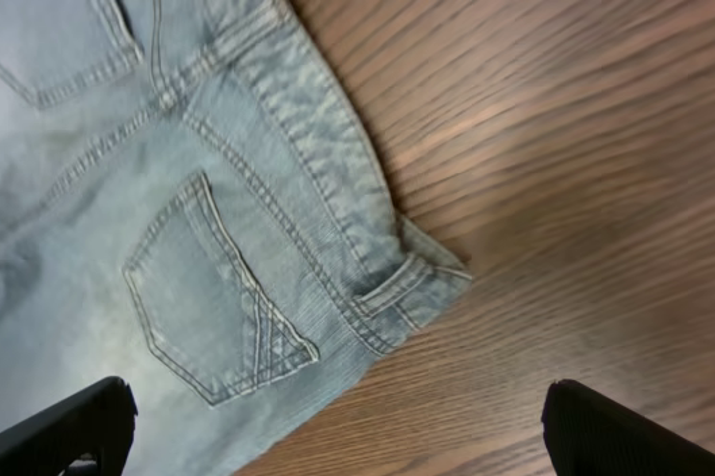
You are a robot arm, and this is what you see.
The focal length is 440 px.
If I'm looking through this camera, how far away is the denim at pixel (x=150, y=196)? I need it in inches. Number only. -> 11.6
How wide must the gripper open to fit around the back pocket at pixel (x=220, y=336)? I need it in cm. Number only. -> 13.1
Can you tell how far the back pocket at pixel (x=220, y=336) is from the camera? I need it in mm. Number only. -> 296
